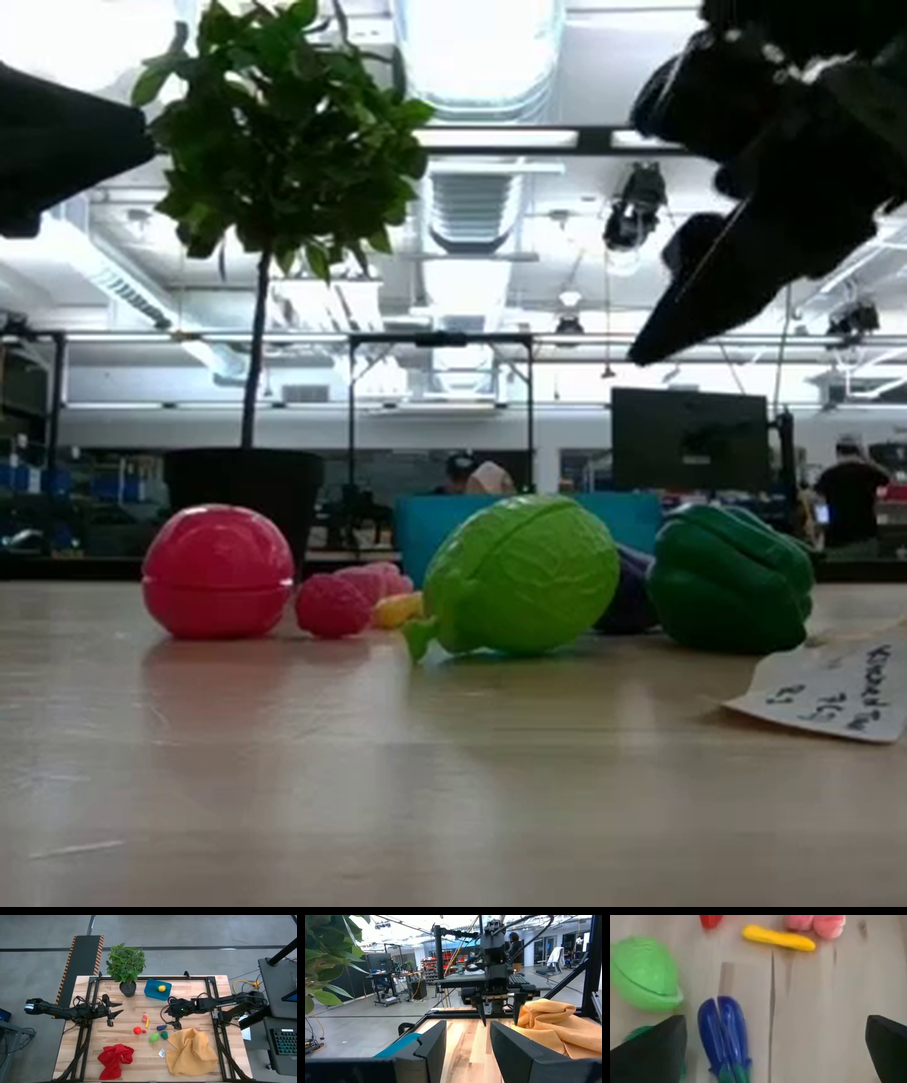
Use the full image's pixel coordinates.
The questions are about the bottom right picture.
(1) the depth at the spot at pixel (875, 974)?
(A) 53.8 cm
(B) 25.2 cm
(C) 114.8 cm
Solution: B
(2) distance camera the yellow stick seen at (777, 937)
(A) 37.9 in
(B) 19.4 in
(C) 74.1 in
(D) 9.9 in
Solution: D
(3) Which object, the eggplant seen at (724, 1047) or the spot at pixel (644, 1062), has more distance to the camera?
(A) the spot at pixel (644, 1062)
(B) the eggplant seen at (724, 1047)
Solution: B
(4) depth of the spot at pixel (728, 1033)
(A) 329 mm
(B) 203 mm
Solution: B
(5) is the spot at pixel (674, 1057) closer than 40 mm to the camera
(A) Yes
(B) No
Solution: B
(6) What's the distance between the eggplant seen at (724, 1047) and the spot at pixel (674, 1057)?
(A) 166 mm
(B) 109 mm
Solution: B
